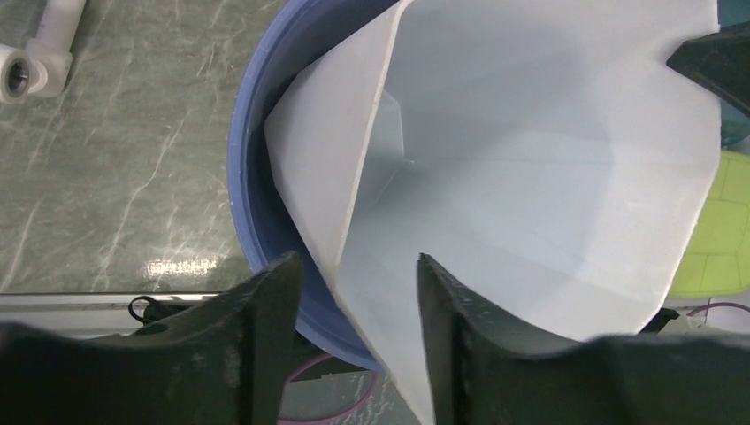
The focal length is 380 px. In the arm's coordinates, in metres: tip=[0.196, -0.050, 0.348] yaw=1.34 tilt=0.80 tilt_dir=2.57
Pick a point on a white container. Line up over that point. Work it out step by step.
White container: pixel (553, 150)
Going straight down, the gripper lands at: (279, 190)
Gap right in the picture ≈ 0.159 m
Gap up in the picture ≈ 0.047 m
Picture right, in the arm's axes = (cos(yaw), sin(yaw)) = (cos(1.34), sin(1.34)) = (0.229, 0.973)
Picture up, in the arm's axes = (-sin(yaw), cos(yaw)) = (-0.973, 0.229)
Move = gap right × picture right + gap up × picture up = 0.159 × (0.229, 0.973) + 0.047 × (-0.973, 0.229) = (-0.009, 0.165) m
Goal = tip + move = (0.196, -0.050) + (-0.009, 0.165) = (0.187, 0.115) m
Distance to move = √((-0.009)² + 0.165²) = 0.165 m
Lined up to begin with (within 0.02 m)? 0.165 ≥ 0.02, so no
